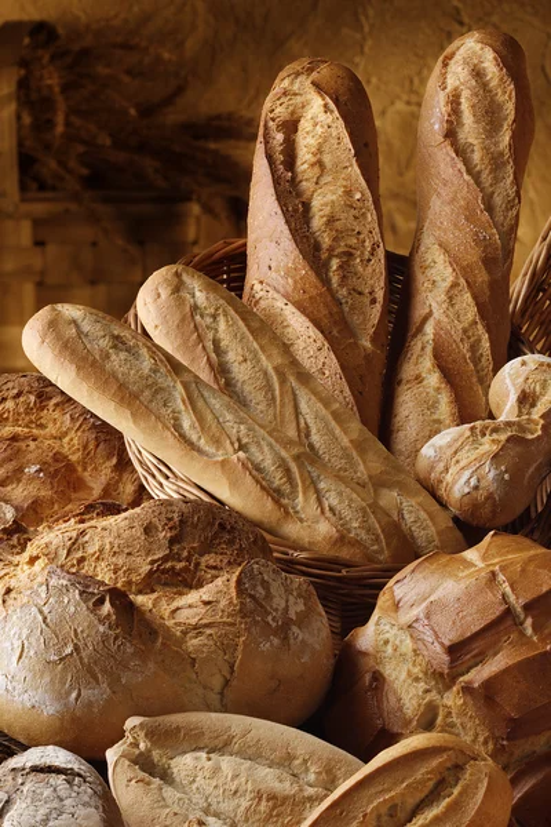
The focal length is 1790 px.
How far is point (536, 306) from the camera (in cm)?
152.9
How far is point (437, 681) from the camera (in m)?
1.000
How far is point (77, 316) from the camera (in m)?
1.286
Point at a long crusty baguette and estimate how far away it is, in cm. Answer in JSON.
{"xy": [463, 237], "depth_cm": 143.7}
